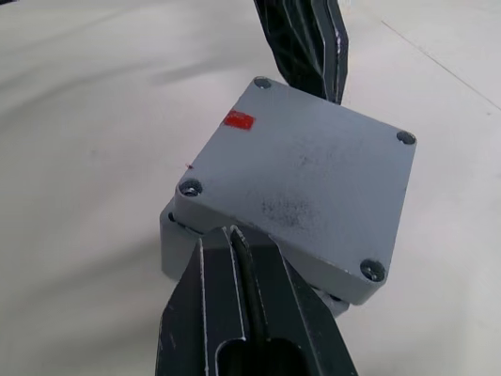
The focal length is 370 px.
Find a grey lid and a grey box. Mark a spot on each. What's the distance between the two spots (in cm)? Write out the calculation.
Grey lid: pixel (304, 180), depth ≈ 11.5 cm
Grey box: pixel (180, 241), depth ≈ 11.8 cm
Difference in the image plane ≈ 4.3 cm
Depth difference = 11.8 − 11.5 = 0.3 cm
Distance = √(difference in the image plane² + depth difference²) = √(4.3² + 0.3²) = 4.3 cm
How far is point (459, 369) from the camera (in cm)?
14.7
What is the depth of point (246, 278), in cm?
7.7
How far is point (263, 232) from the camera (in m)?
0.100
